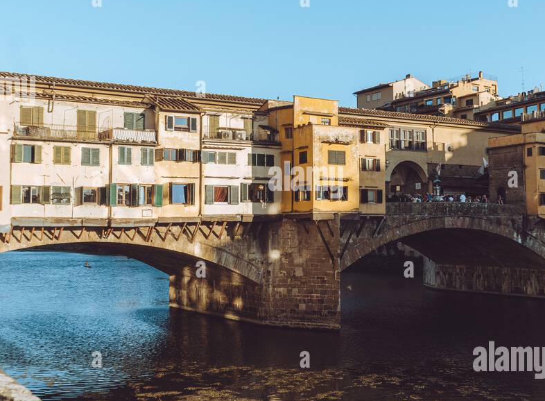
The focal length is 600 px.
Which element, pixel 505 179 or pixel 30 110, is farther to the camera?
pixel 505 179

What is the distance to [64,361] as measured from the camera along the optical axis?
133ft

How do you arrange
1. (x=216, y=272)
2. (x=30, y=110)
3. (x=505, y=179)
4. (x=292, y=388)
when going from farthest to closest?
1. (x=505, y=179)
2. (x=216, y=272)
3. (x=30, y=110)
4. (x=292, y=388)

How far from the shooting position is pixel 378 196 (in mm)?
54593

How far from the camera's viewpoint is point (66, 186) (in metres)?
41.9

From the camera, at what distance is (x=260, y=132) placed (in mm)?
52546

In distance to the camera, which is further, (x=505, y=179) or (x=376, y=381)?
(x=505, y=179)

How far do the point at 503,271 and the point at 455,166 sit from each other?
1445 centimetres

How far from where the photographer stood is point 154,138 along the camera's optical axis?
45410 mm

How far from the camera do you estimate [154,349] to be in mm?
43557

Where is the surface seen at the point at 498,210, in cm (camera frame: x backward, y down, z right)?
(-6280, 107, 2413)

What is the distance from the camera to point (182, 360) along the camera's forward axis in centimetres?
4038

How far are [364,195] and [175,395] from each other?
89.9 ft

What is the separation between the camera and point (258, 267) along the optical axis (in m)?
50.5

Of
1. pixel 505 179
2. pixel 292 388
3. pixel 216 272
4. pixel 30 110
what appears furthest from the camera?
pixel 505 179

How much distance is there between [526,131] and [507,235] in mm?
14990

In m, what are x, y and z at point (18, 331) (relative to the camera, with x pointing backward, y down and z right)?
(-49.65, 10.59, -20.51)

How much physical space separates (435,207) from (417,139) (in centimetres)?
1197

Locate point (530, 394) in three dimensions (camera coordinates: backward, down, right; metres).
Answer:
(-33.03, 10.96, 14.60)

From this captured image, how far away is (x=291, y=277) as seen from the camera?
165 ft

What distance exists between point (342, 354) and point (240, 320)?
1326cm

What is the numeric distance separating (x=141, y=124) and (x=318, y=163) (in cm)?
1426

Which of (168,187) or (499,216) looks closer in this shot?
(168,187)
